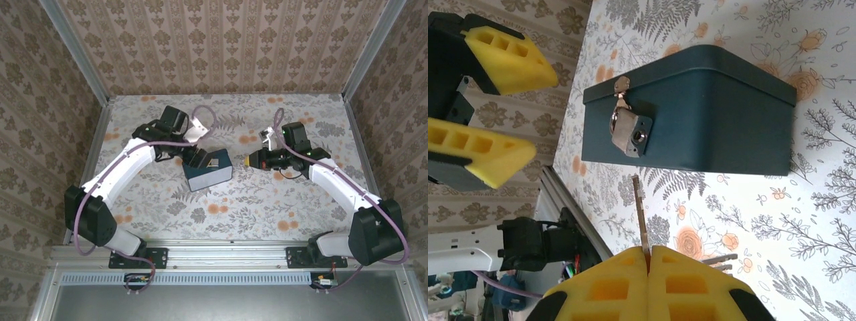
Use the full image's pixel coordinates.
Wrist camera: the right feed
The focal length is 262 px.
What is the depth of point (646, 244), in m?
0.088
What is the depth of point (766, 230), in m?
0.239
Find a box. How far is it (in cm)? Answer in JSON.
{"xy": [709, 113], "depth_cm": 15.6}
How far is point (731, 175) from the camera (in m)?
0.273
